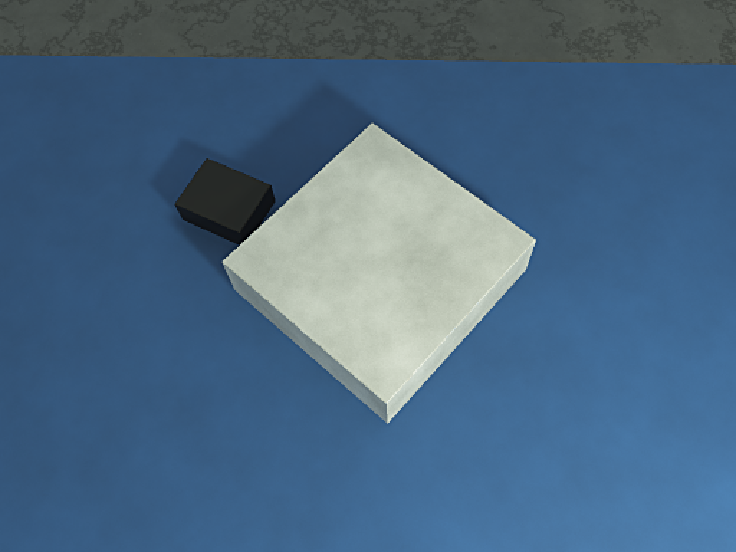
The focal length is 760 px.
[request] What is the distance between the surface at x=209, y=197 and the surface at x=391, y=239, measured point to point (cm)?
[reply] 18.2 cm
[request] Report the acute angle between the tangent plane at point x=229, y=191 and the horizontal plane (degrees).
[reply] 0°
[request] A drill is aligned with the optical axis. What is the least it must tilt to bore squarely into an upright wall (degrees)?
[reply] 64°
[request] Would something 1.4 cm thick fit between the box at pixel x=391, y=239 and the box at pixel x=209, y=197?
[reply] yep
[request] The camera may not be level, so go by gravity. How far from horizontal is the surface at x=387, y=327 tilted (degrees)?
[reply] 0°
